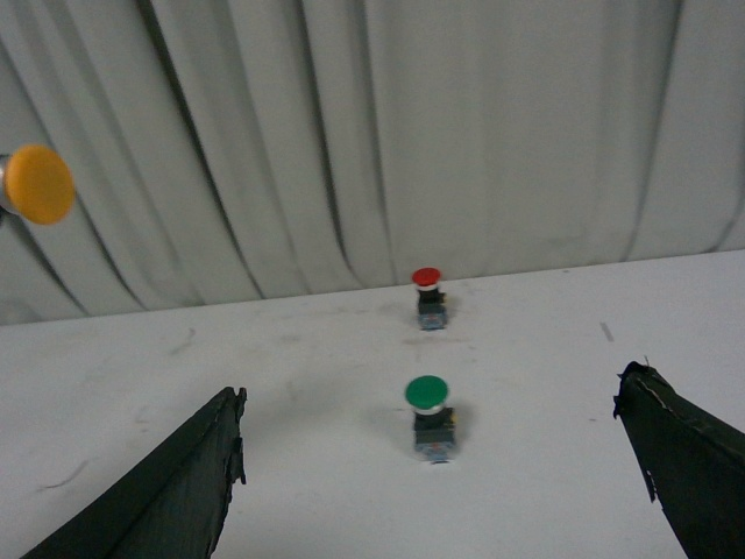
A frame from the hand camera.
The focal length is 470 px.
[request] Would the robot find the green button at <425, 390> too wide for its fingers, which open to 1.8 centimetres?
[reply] yes
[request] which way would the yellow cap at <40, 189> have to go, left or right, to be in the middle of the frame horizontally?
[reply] right
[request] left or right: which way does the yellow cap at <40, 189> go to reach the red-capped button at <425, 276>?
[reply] right
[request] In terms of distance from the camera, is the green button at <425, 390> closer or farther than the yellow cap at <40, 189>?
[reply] farther
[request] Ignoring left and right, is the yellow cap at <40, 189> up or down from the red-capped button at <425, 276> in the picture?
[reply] up
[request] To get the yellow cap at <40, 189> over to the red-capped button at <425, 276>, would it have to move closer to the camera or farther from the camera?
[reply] farther
